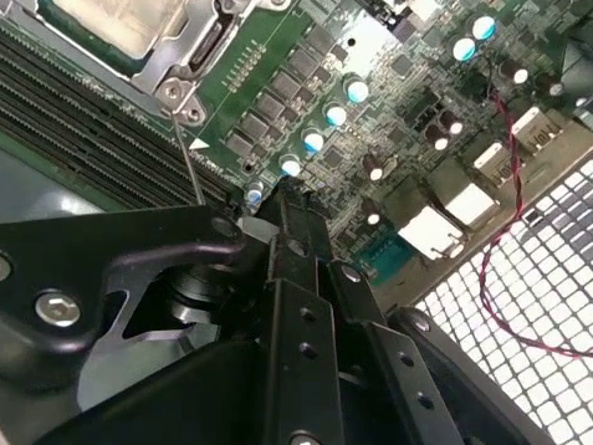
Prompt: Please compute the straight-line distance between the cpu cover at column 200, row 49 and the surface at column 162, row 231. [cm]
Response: 11.1 cm

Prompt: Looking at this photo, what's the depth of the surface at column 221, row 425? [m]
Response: 0.068 m

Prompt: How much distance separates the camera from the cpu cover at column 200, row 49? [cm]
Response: 18.4 cm

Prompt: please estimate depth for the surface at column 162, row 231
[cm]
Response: 9.6 cm

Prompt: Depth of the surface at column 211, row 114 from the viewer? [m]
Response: 0.202 m

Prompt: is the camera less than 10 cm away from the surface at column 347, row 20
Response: nope

